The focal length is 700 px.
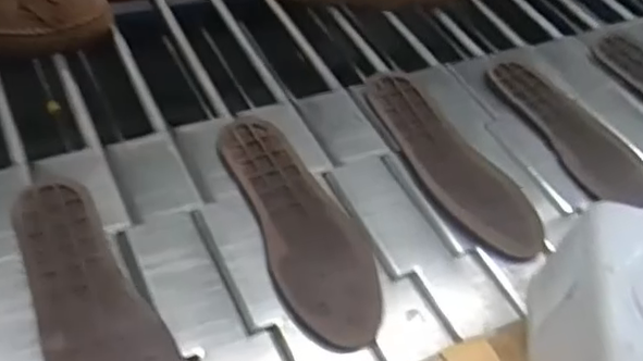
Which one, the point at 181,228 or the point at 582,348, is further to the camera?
the point at 181,228

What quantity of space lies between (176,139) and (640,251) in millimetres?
401

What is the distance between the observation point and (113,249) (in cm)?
54.0

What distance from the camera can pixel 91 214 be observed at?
55.3cm

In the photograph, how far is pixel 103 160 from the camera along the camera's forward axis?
1.995 feet

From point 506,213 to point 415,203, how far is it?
0.080 meters

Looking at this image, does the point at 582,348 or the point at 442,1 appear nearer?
the point at 582,348

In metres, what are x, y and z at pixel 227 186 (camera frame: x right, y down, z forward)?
(-0.081, 0.005, 0.605)

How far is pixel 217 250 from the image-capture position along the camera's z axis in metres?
0.561

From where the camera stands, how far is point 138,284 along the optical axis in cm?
52.5

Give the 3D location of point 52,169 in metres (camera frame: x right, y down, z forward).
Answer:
(-0.231, -0.010, 0.594)

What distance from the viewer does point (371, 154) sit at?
66.1 centimetres

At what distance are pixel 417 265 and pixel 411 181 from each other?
94mm

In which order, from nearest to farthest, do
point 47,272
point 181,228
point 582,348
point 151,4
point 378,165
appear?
point 582,348 → point 47,272 → point 181,228 → point 378,165 → point 151,4

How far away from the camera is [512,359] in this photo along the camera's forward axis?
47.5 cm

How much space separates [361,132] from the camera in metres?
0.681

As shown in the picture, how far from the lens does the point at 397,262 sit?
23.01 inches

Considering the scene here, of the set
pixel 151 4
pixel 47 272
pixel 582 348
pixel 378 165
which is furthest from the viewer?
pixel 151 4

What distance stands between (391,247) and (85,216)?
0.252 meters

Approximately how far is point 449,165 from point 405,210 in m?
0.070

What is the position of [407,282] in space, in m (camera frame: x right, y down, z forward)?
(0.070, 0.082, 0.571)

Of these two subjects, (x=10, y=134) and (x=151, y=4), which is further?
(x=151, y=4)

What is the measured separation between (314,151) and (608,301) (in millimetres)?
327
